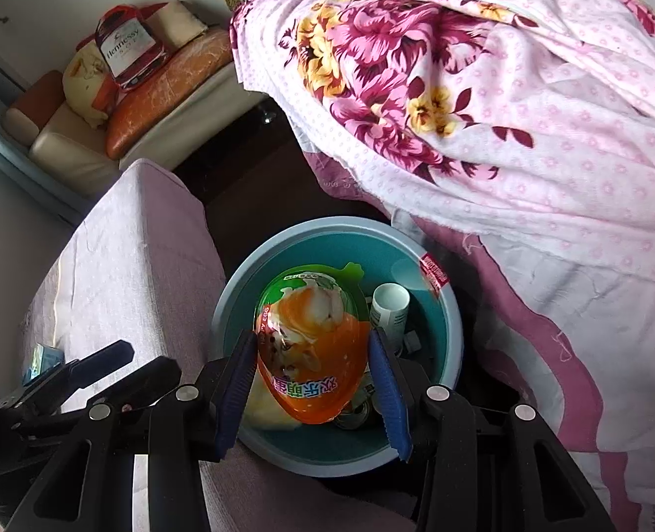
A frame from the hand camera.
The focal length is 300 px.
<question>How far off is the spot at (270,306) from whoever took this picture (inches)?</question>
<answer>4.6 in</answer>
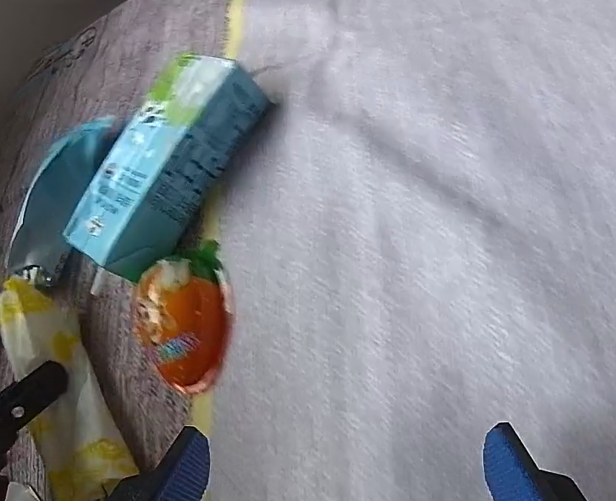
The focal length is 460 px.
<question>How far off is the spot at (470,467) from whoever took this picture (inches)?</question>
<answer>5.4 in</answer>
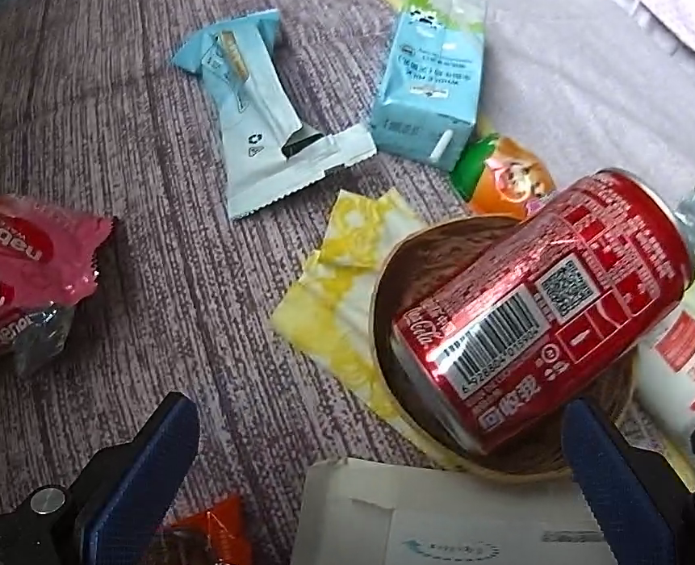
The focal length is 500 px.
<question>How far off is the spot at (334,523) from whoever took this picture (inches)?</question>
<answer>6.4 in</answer>
